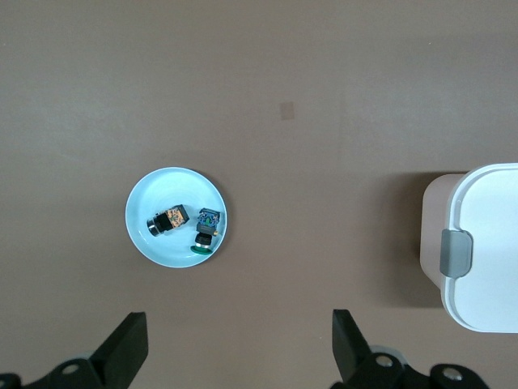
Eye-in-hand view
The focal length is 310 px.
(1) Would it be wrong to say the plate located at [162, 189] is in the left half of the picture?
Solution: no
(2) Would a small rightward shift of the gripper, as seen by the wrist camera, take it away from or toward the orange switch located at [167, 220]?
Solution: away from
